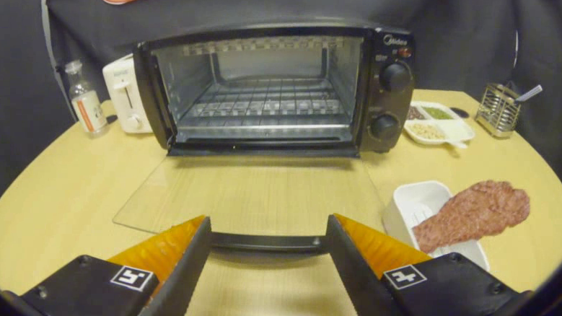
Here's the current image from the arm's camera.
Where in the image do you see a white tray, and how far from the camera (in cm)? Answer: column 423, row 213, 20.7 centimeters
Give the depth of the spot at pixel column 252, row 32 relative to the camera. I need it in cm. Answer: About 21.4 centimeters
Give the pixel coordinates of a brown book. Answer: Not visible
